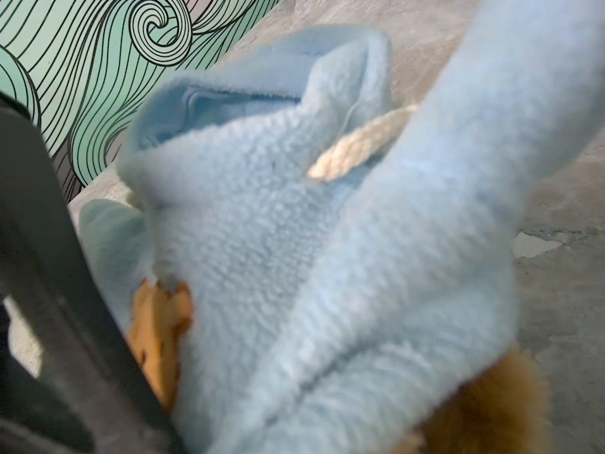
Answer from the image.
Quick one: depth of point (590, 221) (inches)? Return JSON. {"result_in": 6.6}
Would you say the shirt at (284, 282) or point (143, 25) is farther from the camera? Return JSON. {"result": "point (143, 25)"}
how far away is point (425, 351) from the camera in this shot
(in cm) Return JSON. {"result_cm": 4.8}
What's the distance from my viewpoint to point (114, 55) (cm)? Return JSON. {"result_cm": 51.7}
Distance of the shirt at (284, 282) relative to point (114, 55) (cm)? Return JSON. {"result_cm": 61.9}
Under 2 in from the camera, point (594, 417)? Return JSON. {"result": false}
